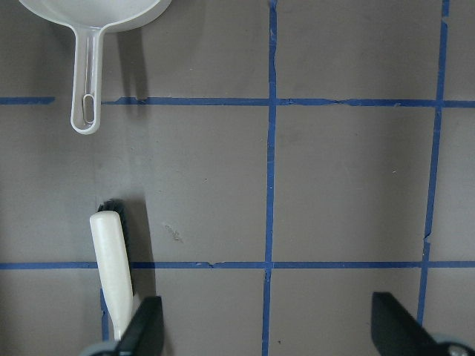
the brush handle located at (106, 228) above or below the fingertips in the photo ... above
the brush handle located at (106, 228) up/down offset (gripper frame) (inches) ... down 1.6
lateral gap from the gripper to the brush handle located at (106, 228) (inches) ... left 7.3
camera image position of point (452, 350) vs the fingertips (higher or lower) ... lower
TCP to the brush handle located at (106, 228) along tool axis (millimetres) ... 287
